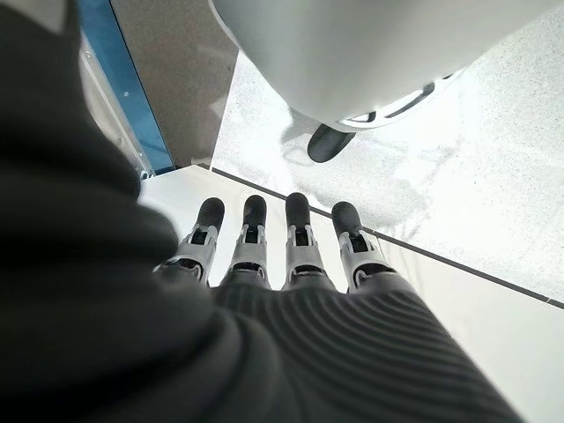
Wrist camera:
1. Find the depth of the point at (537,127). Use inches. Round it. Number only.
18
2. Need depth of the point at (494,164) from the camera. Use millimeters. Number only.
503
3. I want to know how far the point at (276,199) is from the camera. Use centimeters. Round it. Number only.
57
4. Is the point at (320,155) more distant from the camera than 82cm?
nope
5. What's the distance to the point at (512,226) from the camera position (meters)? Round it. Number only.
0.53
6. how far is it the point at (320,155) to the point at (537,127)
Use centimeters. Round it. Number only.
39
